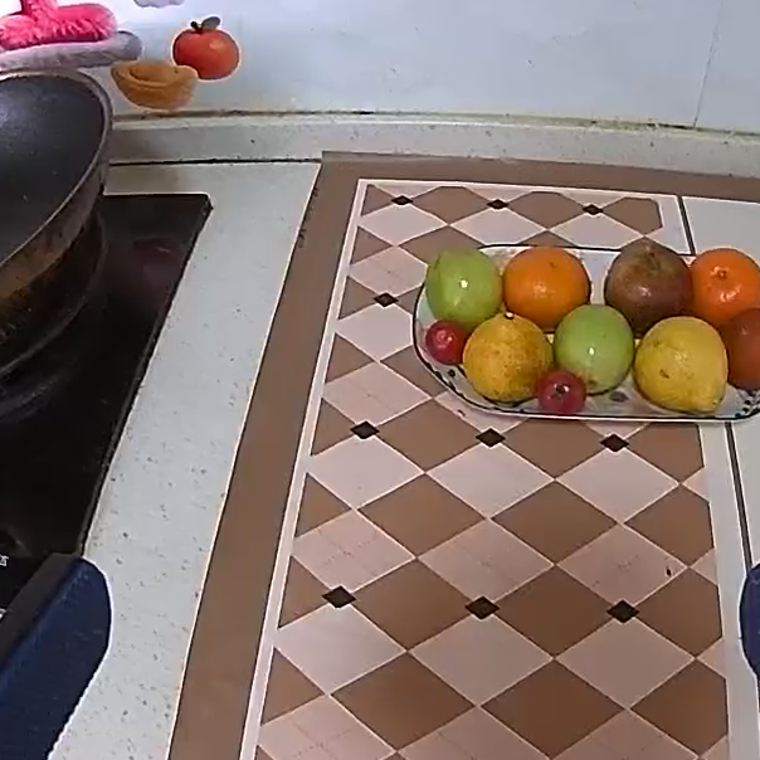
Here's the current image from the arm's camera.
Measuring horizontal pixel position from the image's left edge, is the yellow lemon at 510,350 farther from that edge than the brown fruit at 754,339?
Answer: no
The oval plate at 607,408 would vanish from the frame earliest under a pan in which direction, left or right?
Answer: left
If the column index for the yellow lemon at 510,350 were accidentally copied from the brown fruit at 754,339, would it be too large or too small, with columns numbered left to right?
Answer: too large
